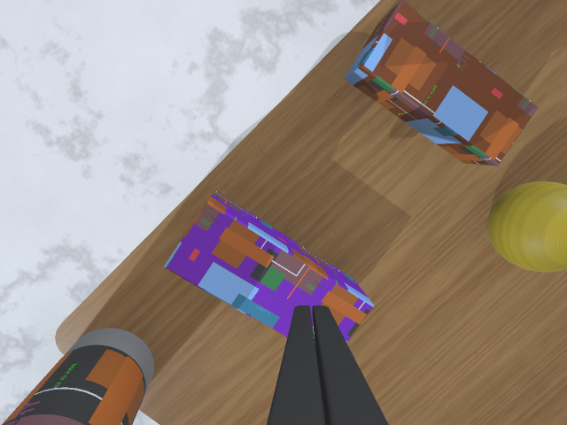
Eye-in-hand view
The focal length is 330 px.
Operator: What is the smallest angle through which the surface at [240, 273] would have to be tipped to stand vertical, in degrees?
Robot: 90°.
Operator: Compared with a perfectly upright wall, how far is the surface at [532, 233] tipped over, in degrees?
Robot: 40°.
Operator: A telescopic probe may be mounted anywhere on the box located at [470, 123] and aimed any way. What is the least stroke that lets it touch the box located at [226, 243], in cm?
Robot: 7.8 cm.
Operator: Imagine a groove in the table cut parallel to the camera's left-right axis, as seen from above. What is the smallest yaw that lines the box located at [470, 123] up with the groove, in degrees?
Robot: 32°.
